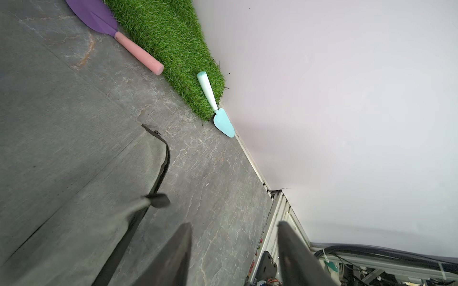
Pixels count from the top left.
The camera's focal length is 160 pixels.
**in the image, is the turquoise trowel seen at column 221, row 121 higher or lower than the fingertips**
higher

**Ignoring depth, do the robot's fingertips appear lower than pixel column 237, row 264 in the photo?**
no

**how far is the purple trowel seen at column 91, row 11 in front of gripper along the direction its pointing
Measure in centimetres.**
31.5 centimetres

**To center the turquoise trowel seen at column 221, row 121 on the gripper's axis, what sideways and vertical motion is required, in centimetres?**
2.7 centimetres left, then 8.2 centimetres down

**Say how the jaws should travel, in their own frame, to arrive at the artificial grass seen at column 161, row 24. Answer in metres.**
0.163 metres left, then 0.147 metres up, then 0.386 metres forward

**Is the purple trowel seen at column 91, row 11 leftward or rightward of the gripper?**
left

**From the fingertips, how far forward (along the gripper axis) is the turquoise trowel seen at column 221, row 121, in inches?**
15.6 inches

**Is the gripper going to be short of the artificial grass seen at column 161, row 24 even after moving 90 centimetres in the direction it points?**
no

